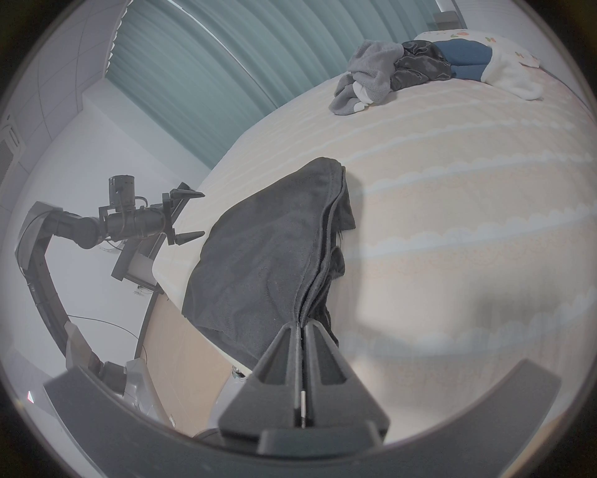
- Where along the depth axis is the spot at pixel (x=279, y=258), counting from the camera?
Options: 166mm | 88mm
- 166mm
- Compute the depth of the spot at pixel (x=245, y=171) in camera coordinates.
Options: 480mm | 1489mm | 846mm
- 480mm
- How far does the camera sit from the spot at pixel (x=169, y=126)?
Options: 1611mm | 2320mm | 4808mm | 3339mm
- 1611mm
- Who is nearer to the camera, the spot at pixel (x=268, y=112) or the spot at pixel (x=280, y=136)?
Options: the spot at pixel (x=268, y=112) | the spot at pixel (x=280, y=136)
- the spot at pixel (x=280, y=136)
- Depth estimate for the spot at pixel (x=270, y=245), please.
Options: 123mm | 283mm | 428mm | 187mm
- 187mm
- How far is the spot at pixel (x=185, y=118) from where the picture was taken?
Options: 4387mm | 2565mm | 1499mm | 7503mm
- 1499mm
